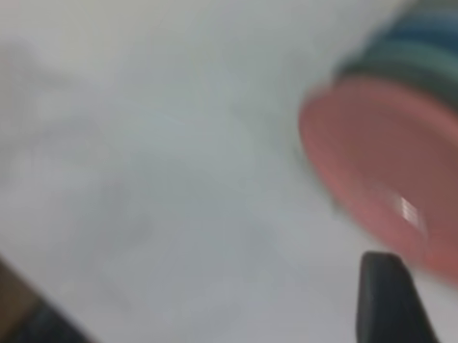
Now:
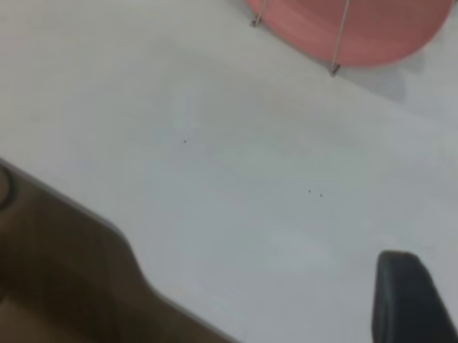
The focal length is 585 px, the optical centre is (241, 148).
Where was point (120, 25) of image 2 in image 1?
[203, 205]
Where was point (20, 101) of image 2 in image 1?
[107, 282]
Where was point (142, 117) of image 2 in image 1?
[213, 308]
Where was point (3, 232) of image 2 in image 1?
hidden
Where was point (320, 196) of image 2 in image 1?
out of view
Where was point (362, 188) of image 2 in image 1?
out of view
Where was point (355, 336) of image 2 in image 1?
out of view
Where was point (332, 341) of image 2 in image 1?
out of view
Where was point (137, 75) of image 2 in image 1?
[213, 262]
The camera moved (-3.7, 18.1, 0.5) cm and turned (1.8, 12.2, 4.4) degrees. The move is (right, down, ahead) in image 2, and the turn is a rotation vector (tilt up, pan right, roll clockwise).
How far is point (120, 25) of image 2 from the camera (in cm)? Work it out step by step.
Match in image 1: (203, 205)
Lens distortion: small
Corrected for the turn = (203, 205) rotated by (-1.8, -12.2, -4.4) degrees = (79, 234)
Disparity in y = 234 − 25 = 209 px
Pixels from centre = 234 − 148 = 86 px
Depth = (focal length × move down − pixels from centre × move ahead) / disparity = (585 × 18.1 − 86 × 0.5) / 209 = (10588.5 − 43) / 209 = 10545.5 / 209 = 50.5 cm
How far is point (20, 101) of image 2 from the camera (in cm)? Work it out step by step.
Match in image 1: (107, 282)
Lens distortion: small
Corrected for the turn = (107, 282) rotated by (-1.8, -12.2, -4.4) degrees = (-22, 328)
Disparity in y = 328 − 101 = 227 px
Pixels from centre = 328 − 148 = 180 px
Depth = (focal length × move down − pixels from centre × move ahead) / disparity = (585 × 18.1 − 180 × 0.5) / 227 = (10588.5 − 90) / 227 = 10498.5 / 227 = 46.2 cm
